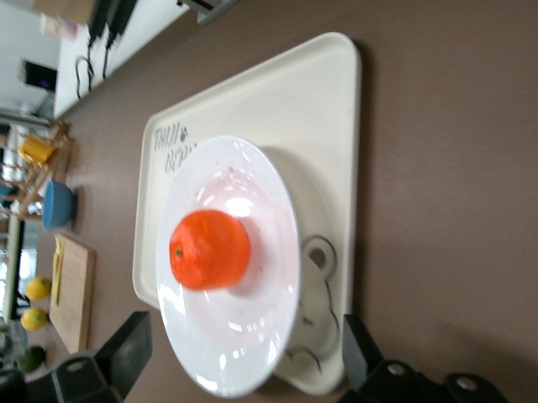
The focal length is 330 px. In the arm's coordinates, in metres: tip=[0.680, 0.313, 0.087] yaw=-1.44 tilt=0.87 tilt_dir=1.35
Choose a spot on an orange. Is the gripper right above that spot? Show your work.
Orange: at (210, 245)
Where the gripper would land: (346, 302)
Error right in the image ≈ -0.095 m
Error up in the image ≈ 0.041 m
Image right, in the arm's axes = (cos(yaw), sin(yaw)) = (cos(-1.44), sin(-1.44)) = (0.130, -0.991)
Image up, in the arm's axes = (-sin(yaw), cos(yaw)) = (0.991, 0.130)
Move = error right × image right + error up × image up = -0.095 × (0.130, -0.991) + 0.041 × (0.991, 0.130) = (0.028, 0.099) m
Target = tip + move = (0.680, 0.313) + (0.028, 0.099) = (0.708, 0.412) m
Distance to move = √(0.028² + 0.099²) = 0.103 m
Lined up (within 0.02 m)? 0.103 ≥ 0.02, so no
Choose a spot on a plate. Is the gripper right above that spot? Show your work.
Plate: at (229, 333)
Where the gripper would land: (346, 302)
Error right in the image ≈ -0.122 m
Error up in the image ≈ -0.039 m
Image right, in the arm's axes = (cos(yaw), sin(yaw)) = (cos(-1.44), sin(-1.44)) = (0.130, -0.991)
Image up, in the arm's axes = (-sin(yaw), cos(yaw)) = (0.991, 0.130)
Move = error right × image right + error up × image up = -0.122 × (0.130, -0.991) + (-0.039) × (0.991, 0.130) = (-0.055, 0.116) m
Target = tip + move = (0.680, 0.313) + (-0.055, 0.116) = (0.625, 0.429) m
Distance to move = √((-0.055)² + 0.116²) = 0.128 m
Lined up (within 0.02 m)? 0.128 ≥ 0.02, so no
